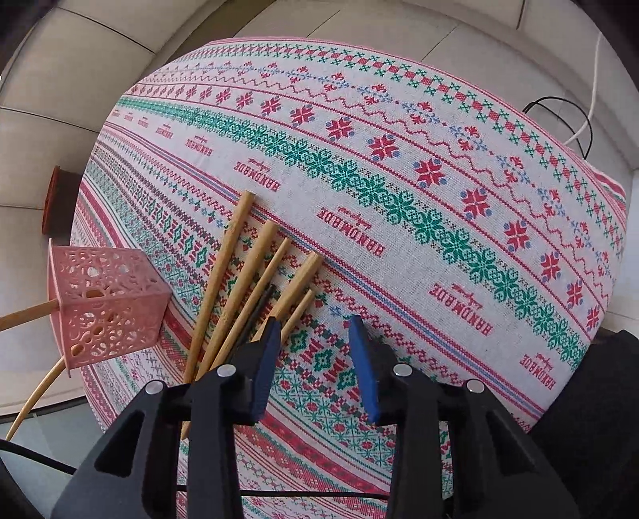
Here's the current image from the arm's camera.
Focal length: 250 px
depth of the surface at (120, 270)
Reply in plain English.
From the lens, the surface at (120, 270) is about 150 mm away.
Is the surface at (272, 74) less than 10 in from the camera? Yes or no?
yes
